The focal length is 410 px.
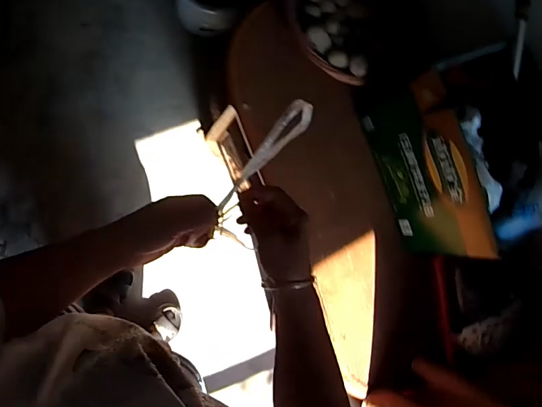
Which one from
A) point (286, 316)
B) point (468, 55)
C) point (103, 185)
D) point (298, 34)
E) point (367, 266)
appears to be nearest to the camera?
point (286, 316)

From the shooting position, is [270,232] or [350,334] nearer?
[270,232]

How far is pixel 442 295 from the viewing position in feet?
3.018

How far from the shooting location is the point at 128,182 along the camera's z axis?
4.230 feet

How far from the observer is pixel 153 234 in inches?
17.22

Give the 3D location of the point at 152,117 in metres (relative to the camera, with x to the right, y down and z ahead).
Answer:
(-0.391, -0.285, 1.317)

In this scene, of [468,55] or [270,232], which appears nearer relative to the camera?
[270,232]

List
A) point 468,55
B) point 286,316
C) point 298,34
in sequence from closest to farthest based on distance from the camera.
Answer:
1. point 286,316
2. point 468,55
3. point 298,34

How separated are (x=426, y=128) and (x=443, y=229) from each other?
207 millimetres

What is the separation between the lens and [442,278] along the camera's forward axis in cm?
92.2

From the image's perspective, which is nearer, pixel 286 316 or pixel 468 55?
pixel 286 316

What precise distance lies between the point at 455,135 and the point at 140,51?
1.060 meters

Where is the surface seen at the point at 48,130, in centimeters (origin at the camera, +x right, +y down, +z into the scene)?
(-72.1, -23.0, 119.1)

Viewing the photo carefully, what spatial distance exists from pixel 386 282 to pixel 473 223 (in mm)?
321

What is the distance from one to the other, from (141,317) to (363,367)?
0.674 metres

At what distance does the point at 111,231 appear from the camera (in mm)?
404

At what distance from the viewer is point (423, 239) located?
34.75 inches

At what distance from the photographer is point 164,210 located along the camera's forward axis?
438 mm

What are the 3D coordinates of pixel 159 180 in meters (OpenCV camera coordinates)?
(-0.363, -0.075, 1.319)

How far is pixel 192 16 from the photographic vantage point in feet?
3.922

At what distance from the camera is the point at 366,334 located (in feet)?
3.119

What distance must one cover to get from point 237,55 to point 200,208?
0.526 metres

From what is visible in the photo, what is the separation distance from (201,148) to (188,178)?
4.26 inches
